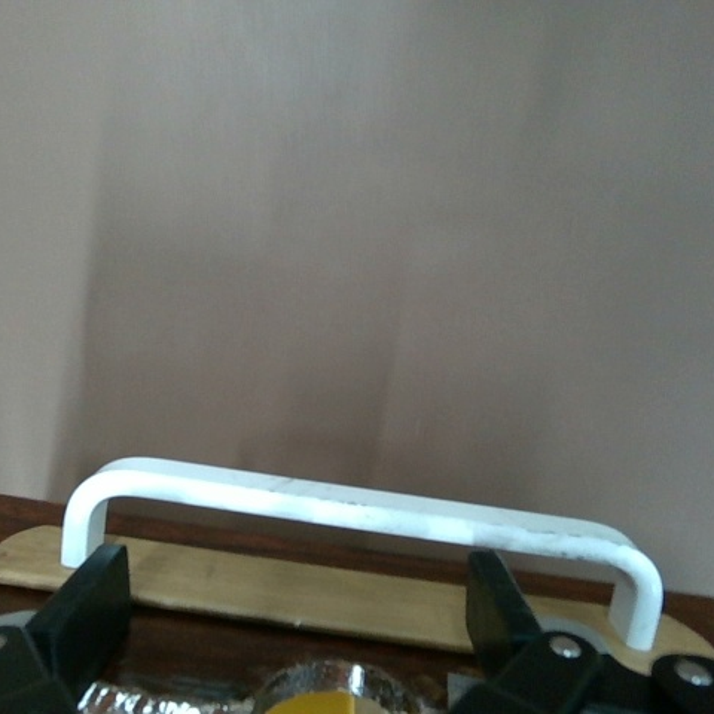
(1) Operator question: how far should I jog the arm left/right and up/down to center on the white handle at column 359, row 513? No need to be exact. Tell me briefly.
Solution: 2 centimetres right and 2 centimetres up in the gripper frame.
